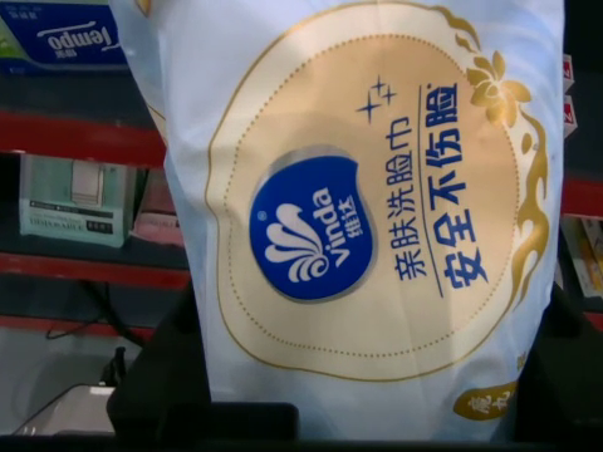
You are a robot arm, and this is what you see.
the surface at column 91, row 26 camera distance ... 33cm
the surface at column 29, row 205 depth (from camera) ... 73cm
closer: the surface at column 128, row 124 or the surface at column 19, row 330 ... the surface at column 128, row 124
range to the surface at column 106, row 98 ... 37cm
